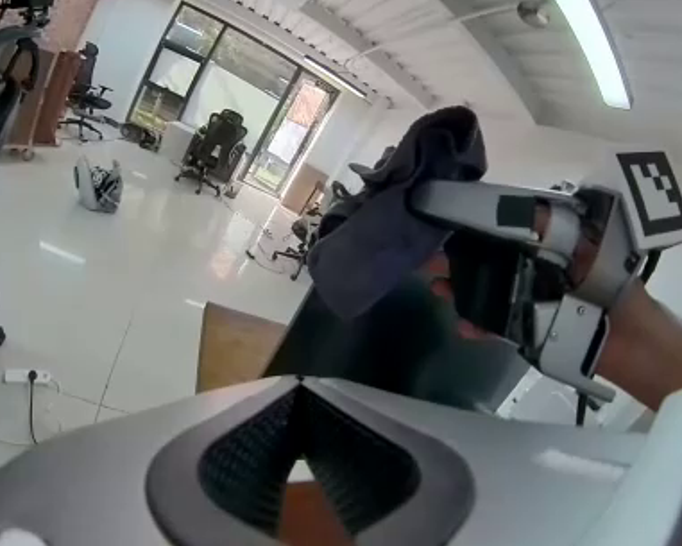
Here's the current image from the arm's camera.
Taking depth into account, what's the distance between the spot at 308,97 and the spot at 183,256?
423 cm

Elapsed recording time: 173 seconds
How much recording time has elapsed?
173 seconds of recording time have elapsed.

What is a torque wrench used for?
It is used to tighten bolts or nuts to a specific torque.

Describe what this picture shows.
A tilted view of a bright indoor room with a shiny floor, office chairs and large windows, where a hand-operated gripper holds up a dark cloth in front of the camera's own gripper jaws.

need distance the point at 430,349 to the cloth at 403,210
19 cm

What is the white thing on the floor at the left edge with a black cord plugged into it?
It is a power strip.

